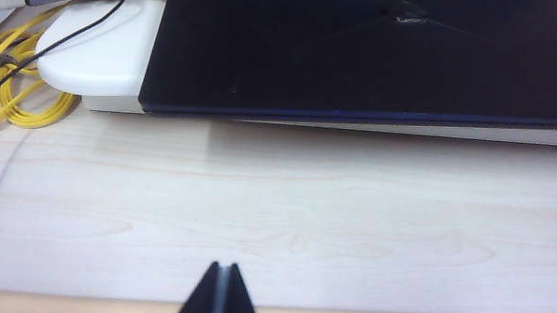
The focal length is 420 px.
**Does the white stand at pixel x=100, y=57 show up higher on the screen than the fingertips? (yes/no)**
Yes

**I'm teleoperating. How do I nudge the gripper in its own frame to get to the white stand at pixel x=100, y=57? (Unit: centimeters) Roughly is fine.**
Left: 11cm, then down: 4cm, then forward: 22cm

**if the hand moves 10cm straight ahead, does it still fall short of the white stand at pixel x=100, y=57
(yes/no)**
Yes

